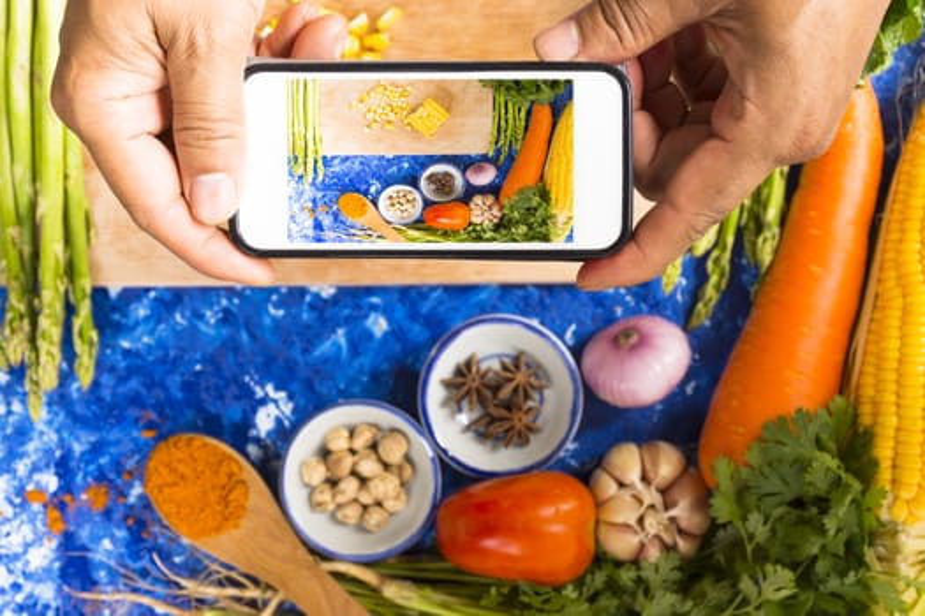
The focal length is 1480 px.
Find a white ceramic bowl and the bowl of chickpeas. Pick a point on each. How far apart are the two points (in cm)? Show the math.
White ceramic bowl: at (488, 352), depth ≈ 63.9 cm
Bowl of chickpeas: at (360, 481), depth ≈ 62.7 cm
Difference across the image ≈ 7.7 cm
Depth difference = 63.9 - 62.7 = 1.2 cm
Straight-line distance = √(difference across the image² + depth difference²) = √(7.7² + 1.2²) = 7.8 cm
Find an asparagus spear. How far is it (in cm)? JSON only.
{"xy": [80, 263], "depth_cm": 60.8}
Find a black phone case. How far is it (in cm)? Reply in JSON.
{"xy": [451, 249], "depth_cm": 51.5}
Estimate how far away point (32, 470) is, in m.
0.639
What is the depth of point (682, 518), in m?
0.616
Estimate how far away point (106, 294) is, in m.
0.640
